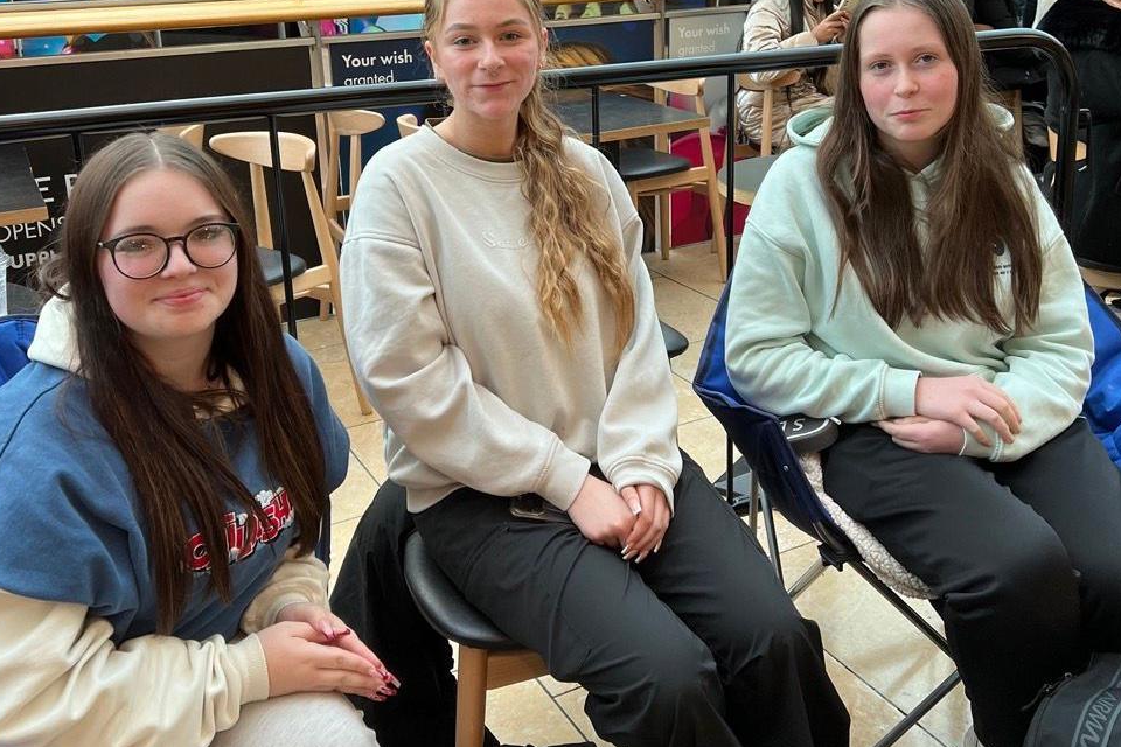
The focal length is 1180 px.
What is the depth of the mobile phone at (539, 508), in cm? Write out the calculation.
Edges: (509, 510), (569, 518)
True size parallel to the image plane ~ 8.7 cm
Apparent size = sqrt((569 - 509)**2 + (518 - 510)**2) = 61 px
Distance from the camera = focal length * true size / apparent size = 1180 * 8.7 / 61 = 168.3 cm
